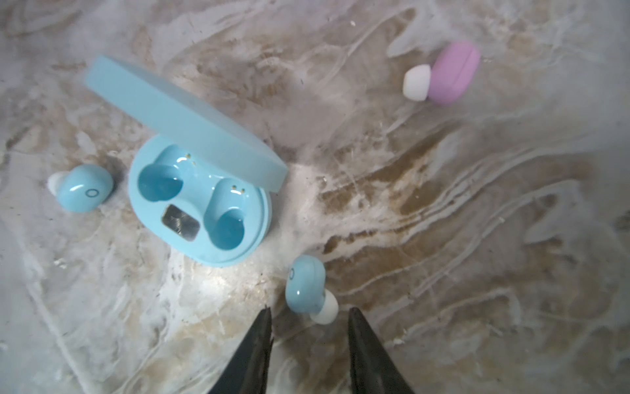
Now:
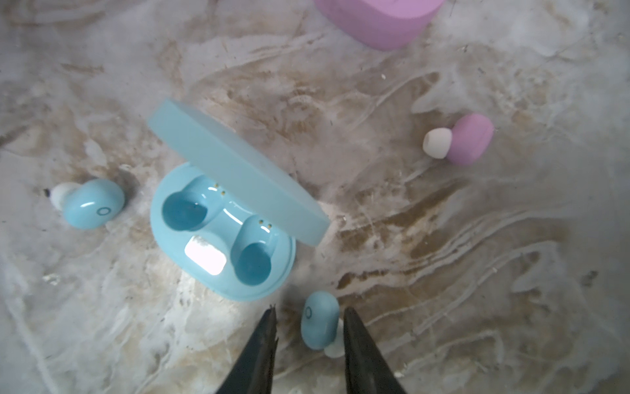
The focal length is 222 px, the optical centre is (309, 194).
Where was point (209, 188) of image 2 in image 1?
[180, 158]
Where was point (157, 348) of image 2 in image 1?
[156, 322]
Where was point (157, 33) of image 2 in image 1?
[128, 21]
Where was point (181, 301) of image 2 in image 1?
[173, 276]
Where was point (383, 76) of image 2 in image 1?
[352, 23]
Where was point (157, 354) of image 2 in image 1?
[156, 328]
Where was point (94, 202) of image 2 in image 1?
[82, 185]
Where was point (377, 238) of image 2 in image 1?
[362, 197]
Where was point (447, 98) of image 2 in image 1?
[427, 34]
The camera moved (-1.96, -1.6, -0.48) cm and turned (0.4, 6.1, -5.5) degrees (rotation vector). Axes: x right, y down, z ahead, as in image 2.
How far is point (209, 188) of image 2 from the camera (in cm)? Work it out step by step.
Match in image 1: (180, 158)
Lens distortion: small
With the camera's turn undone = (180, 158) rotated by (-0.4, -6.1, 5.5) degrees = (151, 143)
Shift in x = 151 - 209 = -58 px
Pixels from centre = 151 - 309 = -158 px
Depth = (focal length · move right - pixels from centre · move ahead) / shift = (222 · (-1.96) - (-158) · (-0.48)) / (-58) = (-435.12 - 75.84) / (-58) = -510.96 / (-58) = 8.8 cm
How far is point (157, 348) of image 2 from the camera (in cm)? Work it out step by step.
Match in image 1: (156, 322)
Lens distortion: small, but non-square pixels can throw off triangulation
Depth ≈ 10.1 cm
